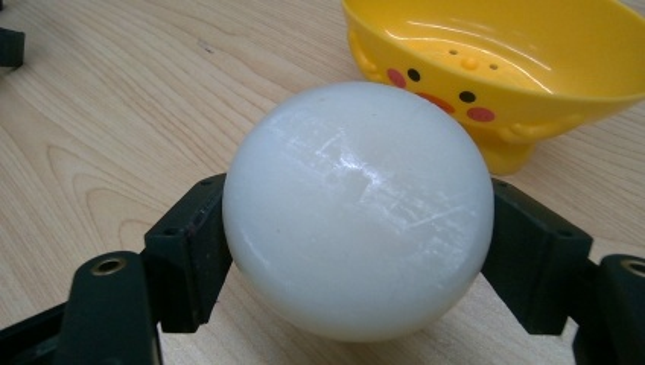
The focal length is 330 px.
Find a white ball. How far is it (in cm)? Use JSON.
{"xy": [359, 190], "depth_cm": 7.1}
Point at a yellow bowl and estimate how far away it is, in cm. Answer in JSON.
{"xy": [530, 66], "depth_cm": 15.3}
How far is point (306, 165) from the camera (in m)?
0.074
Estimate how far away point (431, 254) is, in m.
0.068
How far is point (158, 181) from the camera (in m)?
0.167
